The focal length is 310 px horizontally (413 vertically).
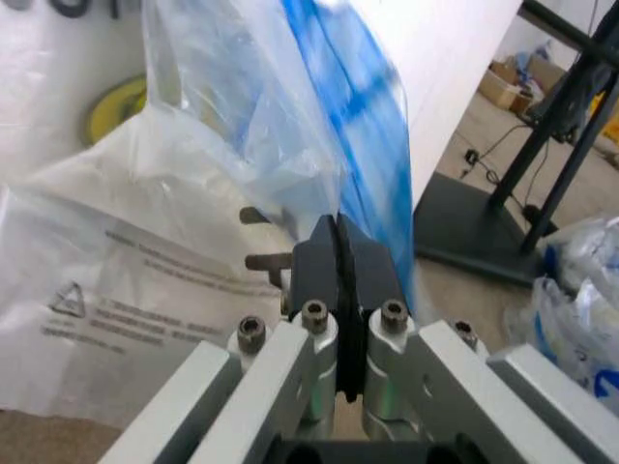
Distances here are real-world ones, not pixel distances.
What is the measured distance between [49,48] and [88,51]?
0.021m

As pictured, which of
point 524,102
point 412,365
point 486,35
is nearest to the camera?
point 412,365

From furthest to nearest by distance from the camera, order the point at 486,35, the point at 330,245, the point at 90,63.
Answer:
the point at 486,35 > the point at 90,63 > the point at 330,245

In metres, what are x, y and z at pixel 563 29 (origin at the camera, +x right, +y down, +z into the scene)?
(0.655, -0.391, 0.792)

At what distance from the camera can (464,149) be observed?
1754 mm

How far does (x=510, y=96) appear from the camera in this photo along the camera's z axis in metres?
2.518

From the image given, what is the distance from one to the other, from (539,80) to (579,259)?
2.377 metres

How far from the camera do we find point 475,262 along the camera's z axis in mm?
1008

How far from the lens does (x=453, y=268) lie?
1.026m

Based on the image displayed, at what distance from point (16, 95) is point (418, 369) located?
273mm

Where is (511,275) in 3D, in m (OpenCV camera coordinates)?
(0.676, 0.106, 1.028)

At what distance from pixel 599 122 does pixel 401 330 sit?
123.4 cm

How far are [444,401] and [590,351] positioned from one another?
91.2 cm

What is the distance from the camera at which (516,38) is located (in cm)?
267.5

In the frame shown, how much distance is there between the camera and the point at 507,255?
3.529 feet

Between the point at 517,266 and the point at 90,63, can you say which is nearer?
the point at 90,63

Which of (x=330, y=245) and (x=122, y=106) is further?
(x=122, y=106)

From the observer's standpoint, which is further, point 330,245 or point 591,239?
point 591,239

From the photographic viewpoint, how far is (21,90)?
0.676 feet

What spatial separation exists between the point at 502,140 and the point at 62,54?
2384mm

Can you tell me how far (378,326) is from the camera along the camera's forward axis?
9.0 centimetres

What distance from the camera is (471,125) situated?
2054 mm

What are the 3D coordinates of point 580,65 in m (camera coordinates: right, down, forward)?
(0.825, -0.381, 0.934)
